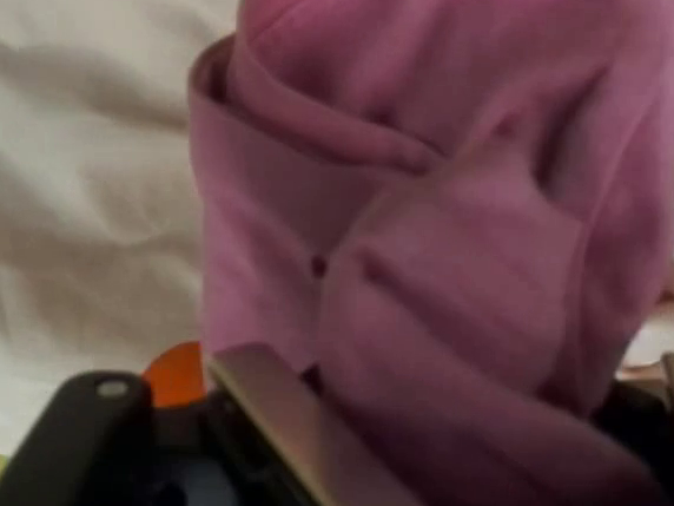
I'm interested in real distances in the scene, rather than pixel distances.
Estimate the distance that separates the spot at (8, 130) and the spot at (328, 25).
6.7 inches
Say the depth of the spot at (556, 372).
5.0 inches
In this picture, how far from the camera is the spot at (396, 422)?
4.7 inches
what is distance between the spot at (376, 280) and the spot at (396, 422)
0.8 inches
nearer the camera? the spot at (394, 41) or the spot at (63, 368)
the spot at (394, 41)
